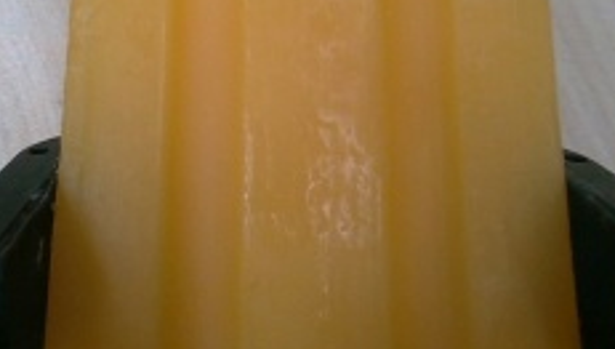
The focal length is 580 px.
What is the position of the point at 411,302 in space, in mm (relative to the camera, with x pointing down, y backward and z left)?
(16, -77, -13)

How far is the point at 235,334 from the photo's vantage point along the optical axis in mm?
73

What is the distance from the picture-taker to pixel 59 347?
7.1 centimetres

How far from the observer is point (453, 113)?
0.079m

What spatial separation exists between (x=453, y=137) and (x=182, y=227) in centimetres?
3.8

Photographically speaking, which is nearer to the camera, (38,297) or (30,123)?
(38,297)

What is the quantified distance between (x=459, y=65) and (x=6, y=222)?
61mm

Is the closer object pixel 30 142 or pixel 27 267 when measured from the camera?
pixel 27 267

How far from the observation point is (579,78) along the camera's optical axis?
137 millimetres

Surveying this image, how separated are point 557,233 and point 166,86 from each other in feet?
0.180

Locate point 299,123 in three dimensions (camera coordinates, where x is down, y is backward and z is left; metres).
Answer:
(-0.007, -0.076, 0.001)

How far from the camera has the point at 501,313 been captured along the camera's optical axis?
78mm

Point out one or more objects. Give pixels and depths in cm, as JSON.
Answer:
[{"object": "yellow block", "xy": [315, 166], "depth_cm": 7.6}]

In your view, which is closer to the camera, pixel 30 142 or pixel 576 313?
pixel 576 313

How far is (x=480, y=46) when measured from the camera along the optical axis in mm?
81

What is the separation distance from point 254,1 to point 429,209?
0.119 feet

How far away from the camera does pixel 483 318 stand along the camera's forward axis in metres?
0.077

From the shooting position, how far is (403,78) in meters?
0.079
